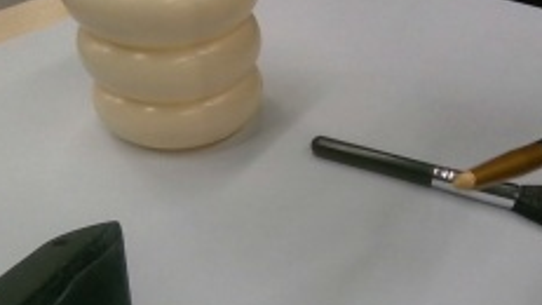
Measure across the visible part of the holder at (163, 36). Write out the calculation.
True size ≈ 9.6 cm
Opposite edges: (78, 38), (259, 38)
Size in the image = 259 - 78 = 181 px
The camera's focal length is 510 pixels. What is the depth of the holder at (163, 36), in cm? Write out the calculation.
Distance = focal length × true size / size in the image = 510 × 9.6 / 181 = 27.0 cm
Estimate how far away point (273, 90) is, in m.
0.357
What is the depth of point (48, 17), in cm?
46.1
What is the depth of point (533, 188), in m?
0.273
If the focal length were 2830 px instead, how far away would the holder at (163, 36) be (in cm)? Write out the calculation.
Distance = focal length × true size / size in the image = 2830 × 9.6 / 181 = 150.1 cm
